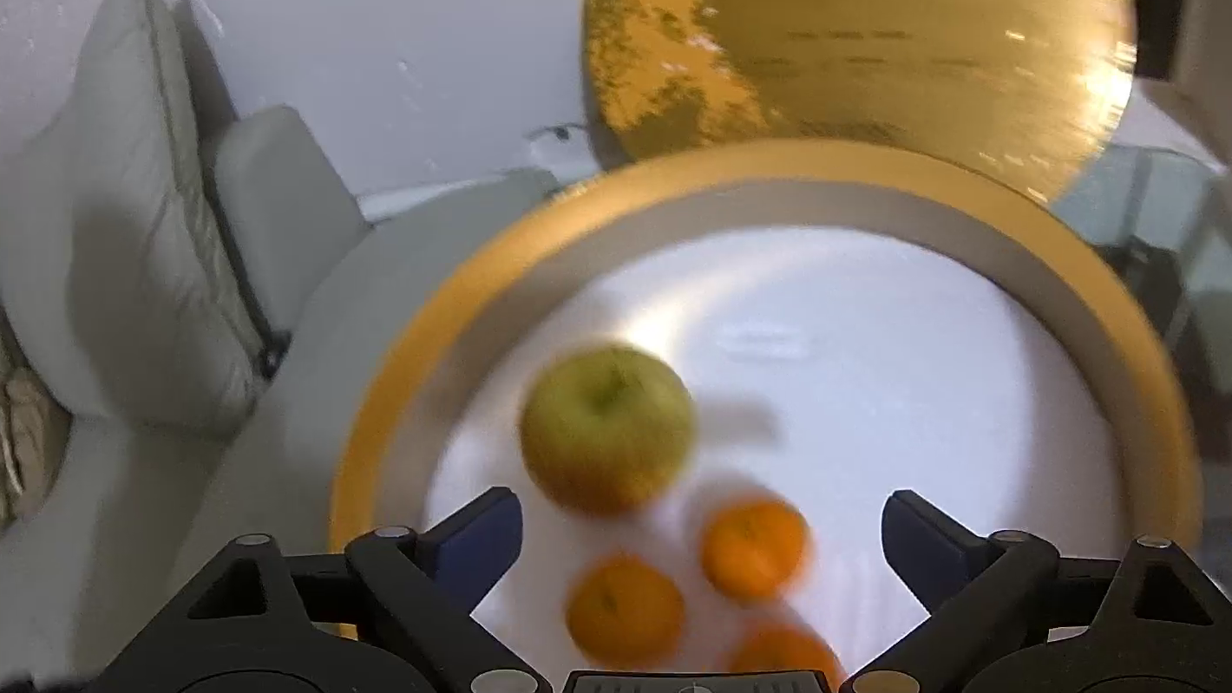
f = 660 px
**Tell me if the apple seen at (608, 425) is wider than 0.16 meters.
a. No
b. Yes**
a.

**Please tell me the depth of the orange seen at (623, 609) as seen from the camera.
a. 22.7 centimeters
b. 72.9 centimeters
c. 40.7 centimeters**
a.

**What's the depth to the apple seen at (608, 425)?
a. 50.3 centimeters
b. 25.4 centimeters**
b.

